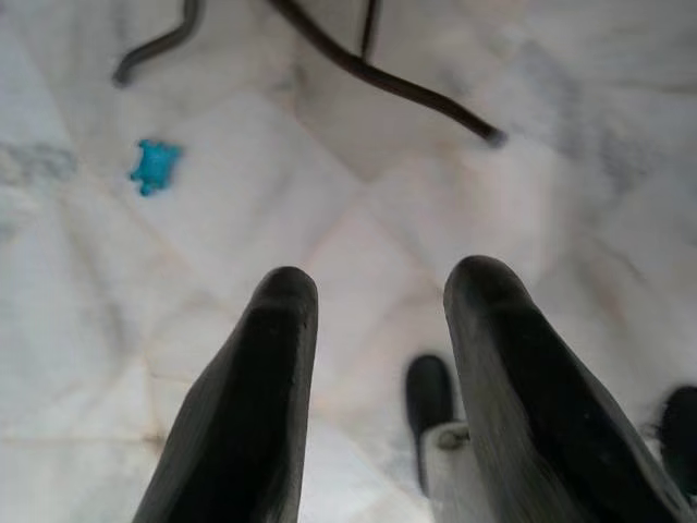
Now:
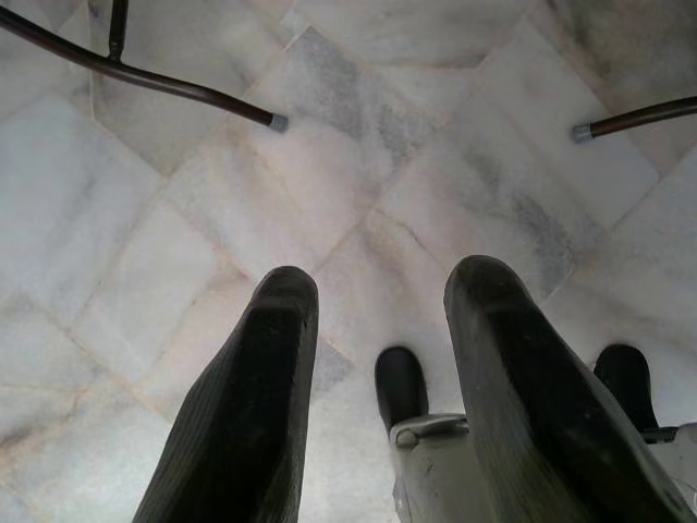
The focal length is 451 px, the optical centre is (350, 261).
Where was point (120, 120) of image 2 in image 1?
[321, 120]
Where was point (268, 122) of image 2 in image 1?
[484, 133]
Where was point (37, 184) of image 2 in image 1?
[230, 178]
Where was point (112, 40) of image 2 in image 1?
[364, 40]
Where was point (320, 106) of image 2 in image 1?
[537, 123]
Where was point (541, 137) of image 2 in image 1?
out of view
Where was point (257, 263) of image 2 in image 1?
hidden
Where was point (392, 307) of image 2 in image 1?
[604, 345]
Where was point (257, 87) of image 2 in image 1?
[470, 99]
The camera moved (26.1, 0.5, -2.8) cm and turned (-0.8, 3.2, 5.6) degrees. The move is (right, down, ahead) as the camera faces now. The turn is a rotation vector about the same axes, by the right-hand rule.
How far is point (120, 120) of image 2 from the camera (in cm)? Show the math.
In image 1: (321, 120)
Lens distortion: small
With the camera's turn undone = (321, 120) rotated by (0.8, -3.2, -5.6) degrees = (281, 117)
Disparity in x = 281 - 120 = 161 px
Pixels from centre = 281 - 350 = -69 px
Depth = (focal length * move right - pixels from centre * move ahead) / disparity = (451 * 26.1 - (-69) * (-2.8)) / 161 = (11771.1 - 193.2) / 161 = 11577.9 / 161 = 71.9 cm
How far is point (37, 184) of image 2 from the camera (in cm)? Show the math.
In image 1: (230, 178)
Lens distortion: small
With the camera's turn undone = (230, 178) rotated by (0.8, -3.2, -5.6) degrees = (194, 184)
Disparity in x = 194 - 37 = 157 px
Pixels from centre = 194 - 350 = -156 px
Depth = (focal length * move right - pixels from centre * move ahead) / disparity = (451 * 26.1 - (-156) * (-2.8)) / 157 = (11771.1 - 436.8) / 157 = 11334.3 / 157 = 72.2 cm
